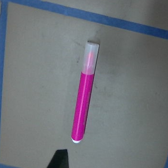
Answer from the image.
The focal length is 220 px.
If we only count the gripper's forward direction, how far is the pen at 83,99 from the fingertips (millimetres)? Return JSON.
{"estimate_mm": 113}
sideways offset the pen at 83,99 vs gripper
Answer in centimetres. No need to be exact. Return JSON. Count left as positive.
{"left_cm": 5}
